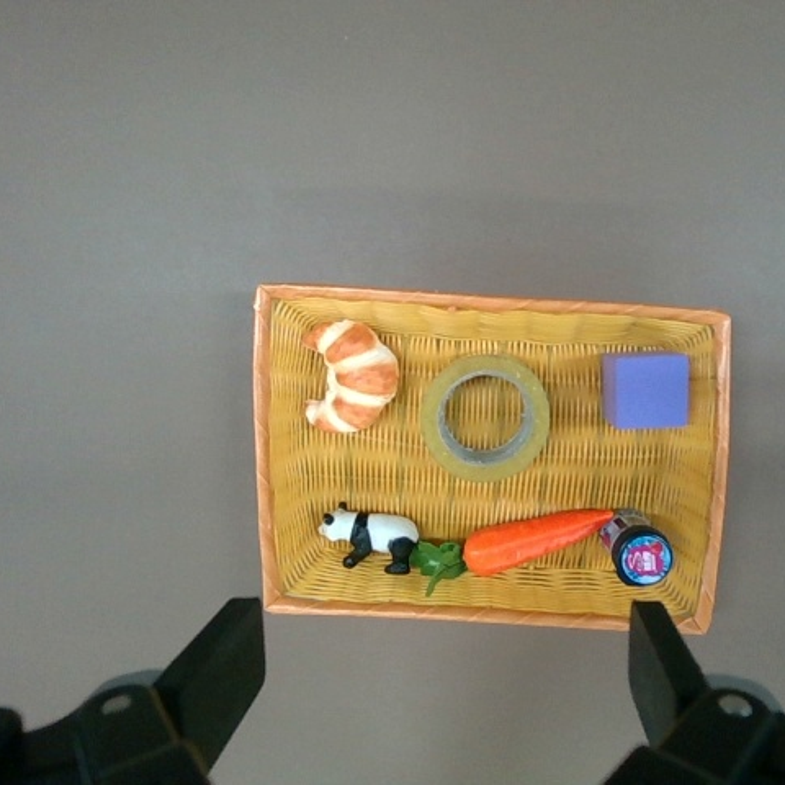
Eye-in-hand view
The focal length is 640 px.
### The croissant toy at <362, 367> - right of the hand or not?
No.

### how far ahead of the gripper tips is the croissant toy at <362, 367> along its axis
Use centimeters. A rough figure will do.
38

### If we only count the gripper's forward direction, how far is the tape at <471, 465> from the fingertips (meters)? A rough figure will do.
0.39

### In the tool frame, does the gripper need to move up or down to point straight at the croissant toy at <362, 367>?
up

